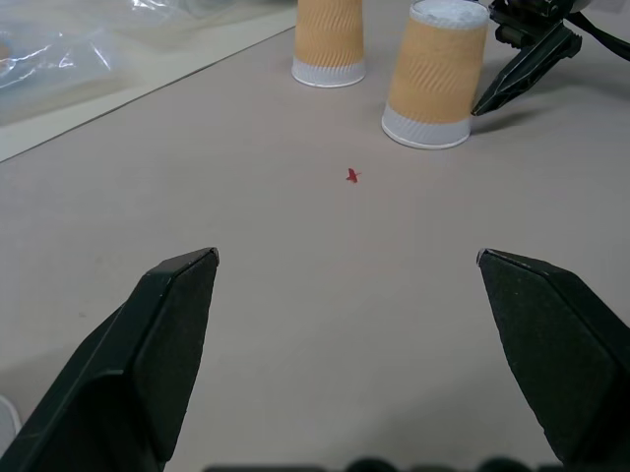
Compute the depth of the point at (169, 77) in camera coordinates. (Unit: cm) 37.4 centimetres
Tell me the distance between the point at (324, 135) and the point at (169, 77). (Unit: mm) 180 millimetres
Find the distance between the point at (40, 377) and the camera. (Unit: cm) 16.7 centimetres
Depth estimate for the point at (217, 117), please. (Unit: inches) 12.7 inches
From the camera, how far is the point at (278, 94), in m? 0.349 metres
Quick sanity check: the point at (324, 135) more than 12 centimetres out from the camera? yes
